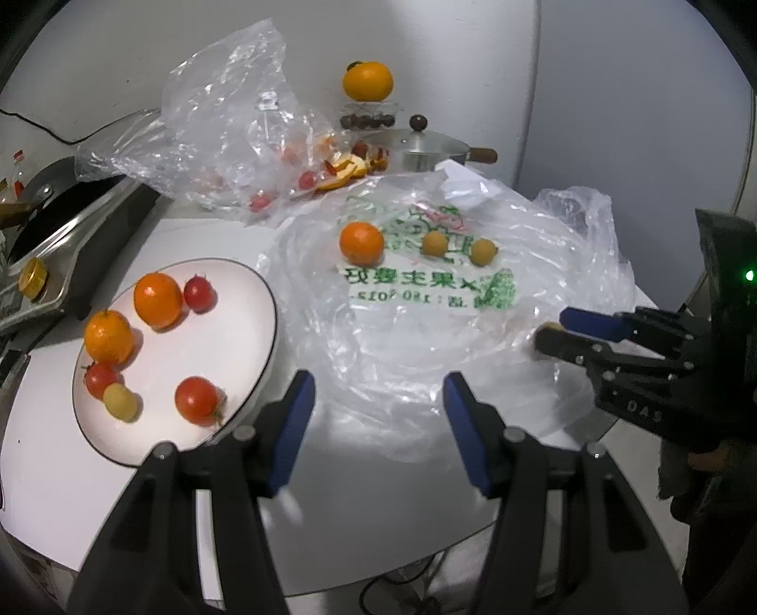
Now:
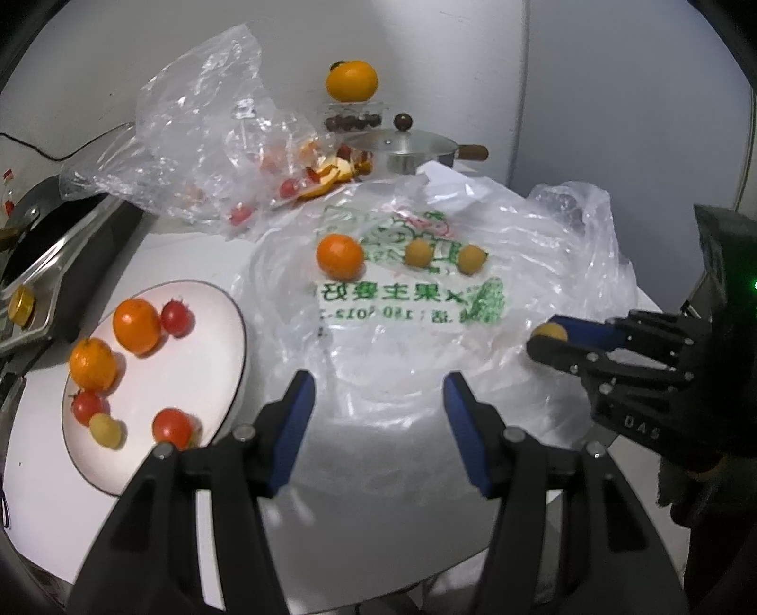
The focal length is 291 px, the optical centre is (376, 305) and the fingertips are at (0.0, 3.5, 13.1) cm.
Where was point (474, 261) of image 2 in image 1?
[486, 253]
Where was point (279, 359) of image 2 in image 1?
[310, 330]
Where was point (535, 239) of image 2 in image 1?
[543, 236]
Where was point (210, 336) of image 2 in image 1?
[235, 312]
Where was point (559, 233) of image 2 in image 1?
[564, 232]
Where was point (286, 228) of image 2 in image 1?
[313, 213]
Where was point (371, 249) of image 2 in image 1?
[389, 239]
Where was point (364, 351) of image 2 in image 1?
[386, 329]
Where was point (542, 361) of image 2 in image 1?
[549, 353]
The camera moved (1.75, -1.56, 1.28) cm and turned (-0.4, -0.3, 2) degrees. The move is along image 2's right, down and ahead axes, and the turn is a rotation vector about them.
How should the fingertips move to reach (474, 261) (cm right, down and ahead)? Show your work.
In image 1: (486, 253)
Lens distortion: too large to triangulate
Depth ≈ 24.6 cm
Right of the camera ≈ 8.7 cm
Down from the camera ≈ -4.0 cm
From the fingertips = (right, down, depth) - fingertips = (8.7, -4.0, 24.6) - (0.0, 3.5, 13.1) = (8.7, -7.5, 11.5) cm
Between the fingers? no
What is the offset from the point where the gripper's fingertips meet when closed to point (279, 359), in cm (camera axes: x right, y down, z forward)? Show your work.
In image 1: (310, 330)
Lens distortion: too large to triangulate
Depth ≈ 15.3 cm
Right of the camera ≈ -5.4 cm
Down from the camera ≈ 3.0 cm
From the fingertips = (right, down, depth) - fingertips = (-5.4, 3.0, 15.3) - (0.0, 3.5, 13.1) = (-5.4, -0.5, 2.2) cm
Between the fingers? no
